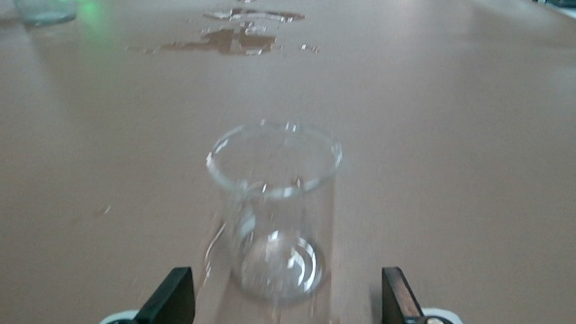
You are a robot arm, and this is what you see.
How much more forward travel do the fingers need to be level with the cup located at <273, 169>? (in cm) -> ~7.8 cm
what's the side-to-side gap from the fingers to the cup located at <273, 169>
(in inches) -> left by 0.5 in
